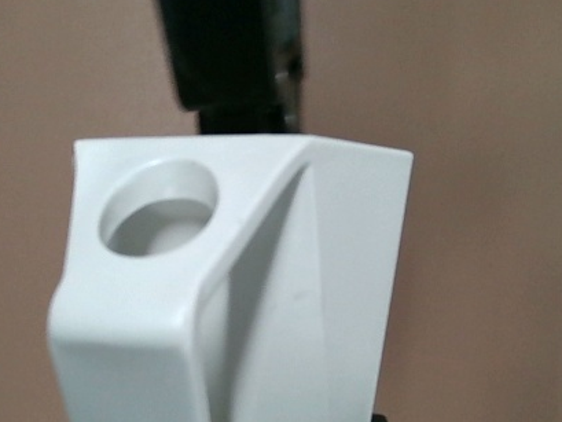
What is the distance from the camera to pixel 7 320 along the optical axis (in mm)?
529

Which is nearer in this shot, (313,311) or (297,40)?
(313,311)

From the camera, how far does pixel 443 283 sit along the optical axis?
23.08 inches

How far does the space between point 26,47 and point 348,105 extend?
36.4 cm

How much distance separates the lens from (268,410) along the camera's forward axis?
136mm

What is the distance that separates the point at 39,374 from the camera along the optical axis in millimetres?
520

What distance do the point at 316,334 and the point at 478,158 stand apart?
544 mm

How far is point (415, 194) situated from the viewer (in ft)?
1.990

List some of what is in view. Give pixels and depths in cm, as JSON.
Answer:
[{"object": "cup", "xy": [232, 373], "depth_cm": 13.1}]

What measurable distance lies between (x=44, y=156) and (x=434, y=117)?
43.8 cm

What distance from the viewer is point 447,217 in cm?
60.4

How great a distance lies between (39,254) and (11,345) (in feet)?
0.315

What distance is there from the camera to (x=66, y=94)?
0.589m

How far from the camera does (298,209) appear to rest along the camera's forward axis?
124 mm

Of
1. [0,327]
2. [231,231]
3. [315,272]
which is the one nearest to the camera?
[231,231]

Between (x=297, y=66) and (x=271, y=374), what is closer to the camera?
(x=271, y=374)

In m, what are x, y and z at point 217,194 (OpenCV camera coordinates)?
(-0.013, -0.003, 0.111)

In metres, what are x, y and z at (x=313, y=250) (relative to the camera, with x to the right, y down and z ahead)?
(0.008, 0.010, 0.130)
